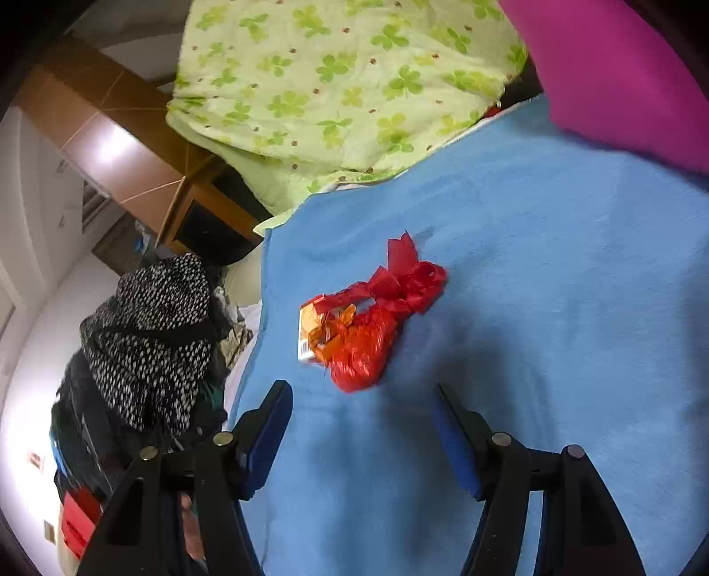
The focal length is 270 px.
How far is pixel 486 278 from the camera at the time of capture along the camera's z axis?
0.239 metres

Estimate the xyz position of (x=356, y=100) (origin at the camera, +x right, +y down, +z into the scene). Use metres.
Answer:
(-0.009, -0.615, 0.615)

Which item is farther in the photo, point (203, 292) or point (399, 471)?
point (203, 292)

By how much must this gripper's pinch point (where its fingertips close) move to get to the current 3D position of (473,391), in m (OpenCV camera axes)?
(0.088, 0.025, 0.065)

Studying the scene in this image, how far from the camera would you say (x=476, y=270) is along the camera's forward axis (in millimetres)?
255

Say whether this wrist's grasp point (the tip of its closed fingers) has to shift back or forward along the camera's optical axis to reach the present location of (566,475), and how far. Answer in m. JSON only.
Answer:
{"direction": "back", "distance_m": 0.077}

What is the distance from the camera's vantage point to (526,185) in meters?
0.256

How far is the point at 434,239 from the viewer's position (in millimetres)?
328

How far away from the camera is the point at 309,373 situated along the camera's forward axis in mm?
373

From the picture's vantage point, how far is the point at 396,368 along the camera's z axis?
267 mm

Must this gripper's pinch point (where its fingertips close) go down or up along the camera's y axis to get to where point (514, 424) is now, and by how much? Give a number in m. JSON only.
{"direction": "down", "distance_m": 0.041}

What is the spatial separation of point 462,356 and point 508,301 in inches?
2.48

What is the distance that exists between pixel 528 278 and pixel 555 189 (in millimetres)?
126

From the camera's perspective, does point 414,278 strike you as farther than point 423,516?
Yes

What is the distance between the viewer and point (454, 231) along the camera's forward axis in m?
0.309

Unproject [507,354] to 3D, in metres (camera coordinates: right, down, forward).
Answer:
(0.115, 0.032, 0.188)

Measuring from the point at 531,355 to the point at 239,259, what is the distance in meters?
1.061

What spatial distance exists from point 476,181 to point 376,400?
316 mm

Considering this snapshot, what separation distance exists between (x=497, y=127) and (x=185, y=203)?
994 mm

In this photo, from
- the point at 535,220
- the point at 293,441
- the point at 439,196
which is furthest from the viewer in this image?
the point at 439,196

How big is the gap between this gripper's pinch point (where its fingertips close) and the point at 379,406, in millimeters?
141

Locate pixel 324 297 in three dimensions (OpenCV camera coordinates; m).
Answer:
(-0.045, -0.020, 0.348)

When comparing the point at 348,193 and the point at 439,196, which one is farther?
the point at 348,193

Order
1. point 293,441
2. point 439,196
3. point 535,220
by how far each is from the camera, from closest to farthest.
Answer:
point 535,220, point 293,441, point 439,196

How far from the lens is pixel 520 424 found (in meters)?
0.153

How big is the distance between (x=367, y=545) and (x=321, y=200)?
0.613 m

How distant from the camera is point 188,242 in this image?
0.958 m
